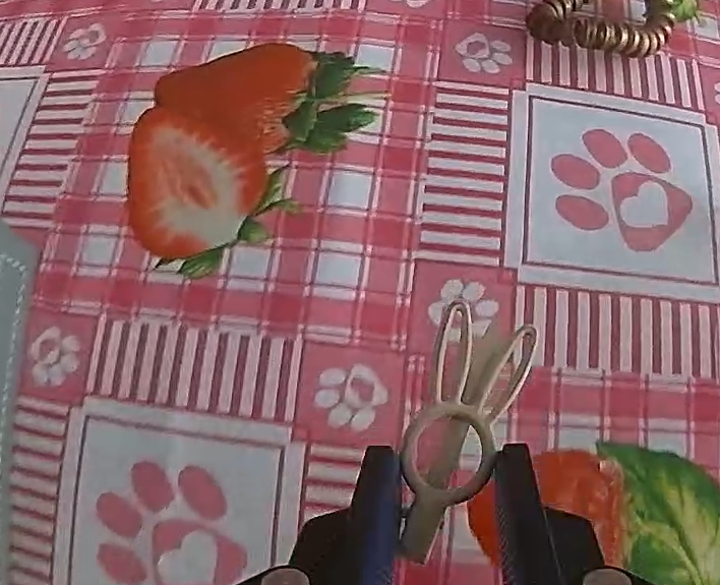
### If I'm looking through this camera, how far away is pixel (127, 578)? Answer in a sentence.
Pixel (127, 578) lies at roughly 16.1 cm from the camera.

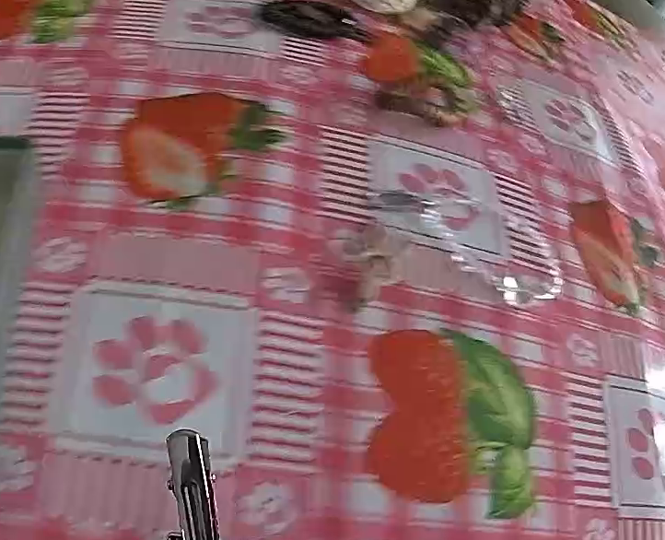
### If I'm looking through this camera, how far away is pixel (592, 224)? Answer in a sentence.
Pixel (592, 224) lies at roughly 33.5 cm from the camera.

